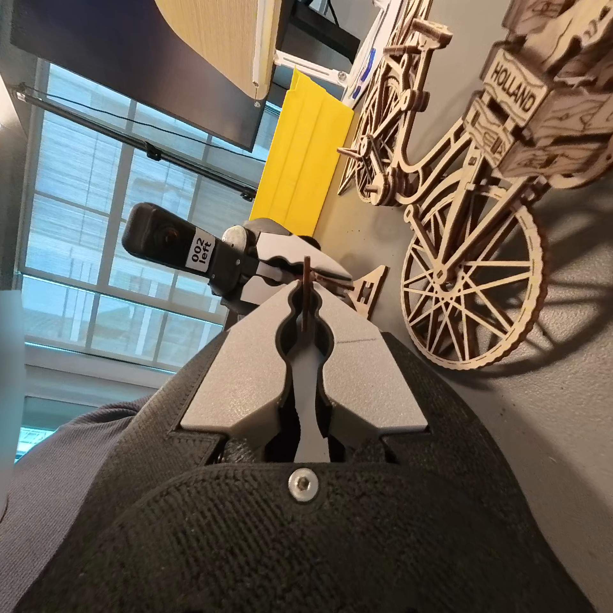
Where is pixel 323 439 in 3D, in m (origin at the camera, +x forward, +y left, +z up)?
(0.183, -0.012, -0.094)

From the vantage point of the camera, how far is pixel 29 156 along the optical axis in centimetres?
228.1

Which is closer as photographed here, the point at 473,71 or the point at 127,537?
the point at 127,537

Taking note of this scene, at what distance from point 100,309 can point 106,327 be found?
209mm

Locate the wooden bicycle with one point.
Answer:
(464, 232)

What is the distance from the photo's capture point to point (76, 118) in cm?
72.9

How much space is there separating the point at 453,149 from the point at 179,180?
9.828 ft

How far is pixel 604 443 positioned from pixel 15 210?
3.573 m

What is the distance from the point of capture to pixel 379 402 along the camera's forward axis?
7.0 centimetres

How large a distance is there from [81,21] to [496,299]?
5.699 feet

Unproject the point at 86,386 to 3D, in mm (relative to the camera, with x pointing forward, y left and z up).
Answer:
(2627, 2249, -820)

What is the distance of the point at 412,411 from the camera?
0.068 metres

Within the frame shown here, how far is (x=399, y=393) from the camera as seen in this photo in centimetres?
7.3

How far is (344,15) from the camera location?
7.029 ft

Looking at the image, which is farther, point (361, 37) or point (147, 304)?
point (147, 304)

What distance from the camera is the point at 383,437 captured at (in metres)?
0.062

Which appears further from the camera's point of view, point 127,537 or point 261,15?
point 261,15

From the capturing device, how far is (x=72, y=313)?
267.3 centimetres
